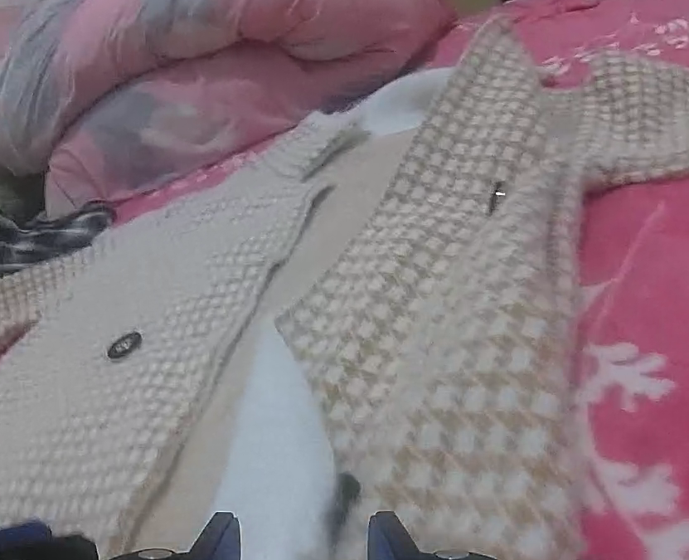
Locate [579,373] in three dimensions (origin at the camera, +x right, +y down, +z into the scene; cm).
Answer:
(9.1, 3.4, 22.5)

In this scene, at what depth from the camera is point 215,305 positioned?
0.413m

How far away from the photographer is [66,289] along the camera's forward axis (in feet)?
1.966

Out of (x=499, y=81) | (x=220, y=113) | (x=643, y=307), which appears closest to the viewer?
(x=643, y=307)

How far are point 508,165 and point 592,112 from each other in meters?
0.131

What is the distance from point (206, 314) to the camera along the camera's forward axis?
1.337 feet

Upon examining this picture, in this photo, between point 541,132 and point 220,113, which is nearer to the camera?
point 541,132

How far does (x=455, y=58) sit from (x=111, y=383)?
2.235 feet

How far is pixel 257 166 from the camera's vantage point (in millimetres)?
661

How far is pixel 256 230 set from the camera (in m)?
0.515

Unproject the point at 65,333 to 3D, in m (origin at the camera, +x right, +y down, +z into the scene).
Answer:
(-0.239, 0.041, 0.492)

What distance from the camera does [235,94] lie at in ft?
2.757

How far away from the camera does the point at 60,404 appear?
37.7cm

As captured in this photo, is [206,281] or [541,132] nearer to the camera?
[541,132]

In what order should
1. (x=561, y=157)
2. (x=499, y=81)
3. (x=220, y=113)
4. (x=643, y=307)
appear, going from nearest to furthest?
(x=643, y=307) → (x=561, y=157) → (x=499, y=81) → (x=220, y=113)

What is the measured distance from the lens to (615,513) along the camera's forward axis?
6.50 inches

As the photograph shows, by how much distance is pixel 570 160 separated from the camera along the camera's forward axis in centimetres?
35.6

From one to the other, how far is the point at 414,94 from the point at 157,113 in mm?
450

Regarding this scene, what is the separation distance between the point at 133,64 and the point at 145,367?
2.091 ft

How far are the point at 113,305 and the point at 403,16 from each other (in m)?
0.572

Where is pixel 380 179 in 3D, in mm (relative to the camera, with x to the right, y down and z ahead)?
(30, -84, 511)

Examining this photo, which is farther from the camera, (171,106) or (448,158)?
(171,106)

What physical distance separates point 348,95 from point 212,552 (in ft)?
2.629
